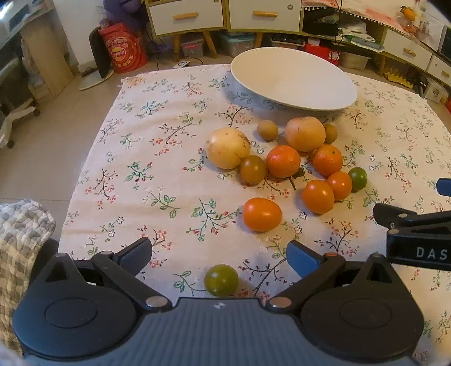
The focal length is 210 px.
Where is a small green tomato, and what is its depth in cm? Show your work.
Position in the image: (221, 279)
Edge pixels: (203, 280), (239, 280)
Span in the image = 239 - 203 = 36 px
Real span ≈ 3.0 cm
Distance from the camera = focal length * real span / span in the image = 210 * 3.0 / 36 = 17.5 cm
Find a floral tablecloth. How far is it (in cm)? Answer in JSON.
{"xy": [158, 157], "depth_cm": 26.0}
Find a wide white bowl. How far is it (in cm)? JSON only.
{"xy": [293, 80], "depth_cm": 32.6}
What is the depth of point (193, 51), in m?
0.998
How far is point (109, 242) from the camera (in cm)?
20.6
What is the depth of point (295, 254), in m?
0.125
